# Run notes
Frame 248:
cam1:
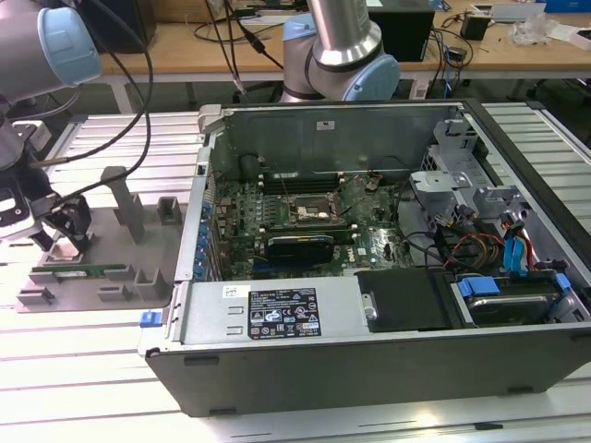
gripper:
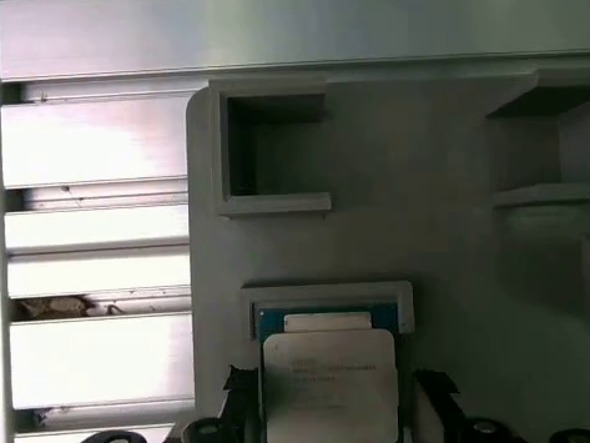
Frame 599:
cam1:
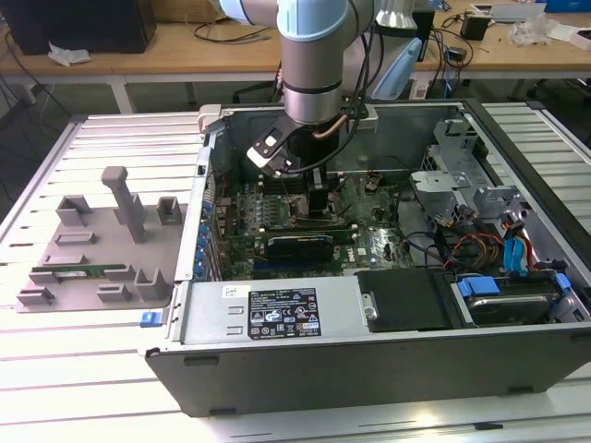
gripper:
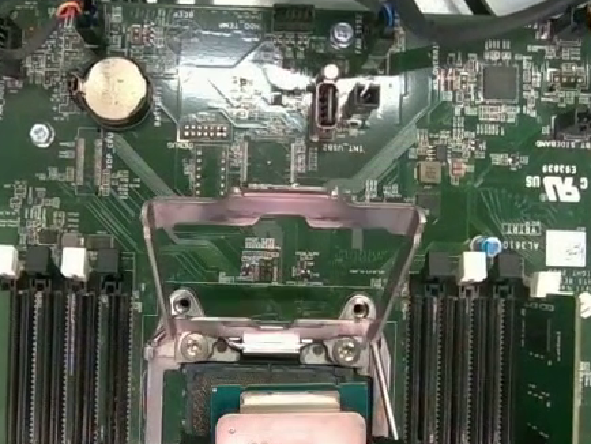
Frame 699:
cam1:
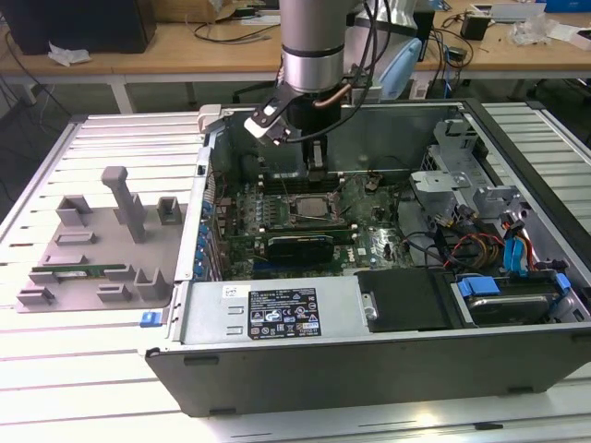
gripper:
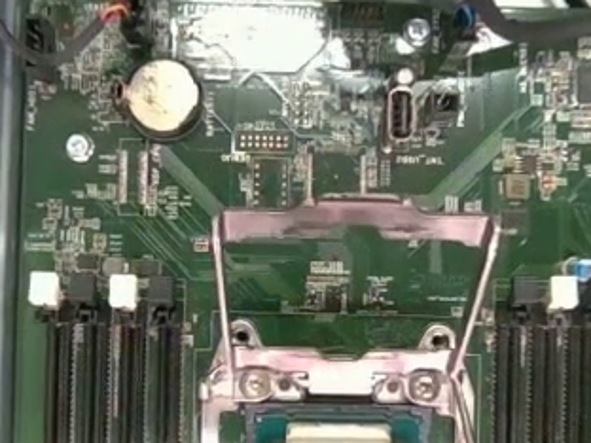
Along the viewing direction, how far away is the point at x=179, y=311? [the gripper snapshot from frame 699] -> The depth is 20.8 cm.
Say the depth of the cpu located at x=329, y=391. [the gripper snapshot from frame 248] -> The camera is 16.1 cm from the cpu located at x=329, y=391.
